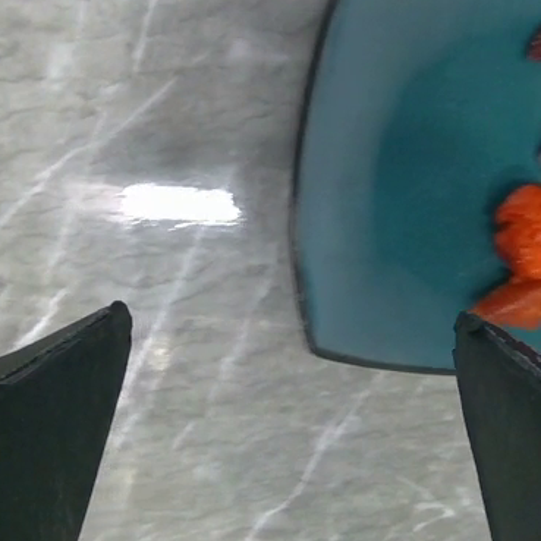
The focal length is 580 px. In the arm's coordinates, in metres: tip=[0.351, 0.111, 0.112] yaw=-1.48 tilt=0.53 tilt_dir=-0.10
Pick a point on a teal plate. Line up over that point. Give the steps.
Teal plate: at (430, 115)
Spot straight below the gripper: (275, 210)
Gap right in the picture ≈ 0.059 m
Gap up in the picture ≈ 0.042 m
Picture right, in the arm's axes = (cos(yaw), sin(yaw)) = (cos(-1.48), sin(-1.48)) = (0.091, -0.996)
Picture up, in the arm's axes = (-sin(yaw), cos(yaw)) = (0.996, 0.091)
Move = gap right * picture right + gap up * picture up = 0.059 * (0.091, -0.996) + 0.042 * (0.996, 0.091) = (0.047, -0.055) m
Target = tip + move = (0.351, 0.111) + (0.047, -0.055) = (0.398, 0.056) m
Distance to move = sqrt(0.047^2 + (-0.055)^2) = 0.072 m
Lined up before moving (within 0.02 m)? 0.072 >= 0.02, so no
